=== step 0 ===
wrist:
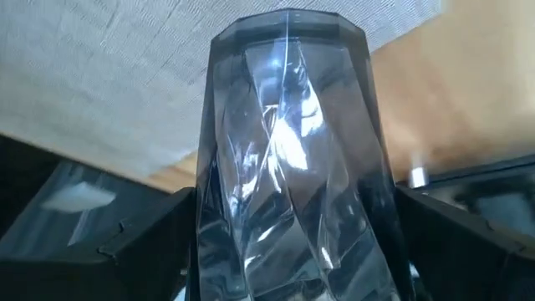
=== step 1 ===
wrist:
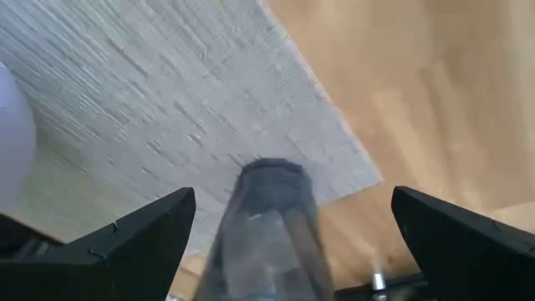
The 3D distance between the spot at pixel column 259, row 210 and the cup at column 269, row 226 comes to 15 millimetres.
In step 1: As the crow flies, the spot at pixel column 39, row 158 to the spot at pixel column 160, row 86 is 156 millimetres.
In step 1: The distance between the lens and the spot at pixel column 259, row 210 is 182 millimetres.
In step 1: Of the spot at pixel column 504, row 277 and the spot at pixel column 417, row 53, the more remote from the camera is the spot at pixel column 417, row 53.
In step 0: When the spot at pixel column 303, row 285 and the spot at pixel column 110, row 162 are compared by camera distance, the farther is the spot at pixel column 110, row 162.
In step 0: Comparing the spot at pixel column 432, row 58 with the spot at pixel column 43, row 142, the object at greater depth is the spot at pixel column 43, row 142.
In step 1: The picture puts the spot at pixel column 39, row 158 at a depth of 243 millimetres.
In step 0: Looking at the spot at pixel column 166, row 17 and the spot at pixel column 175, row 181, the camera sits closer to the spot at pixel column 166, row 17.
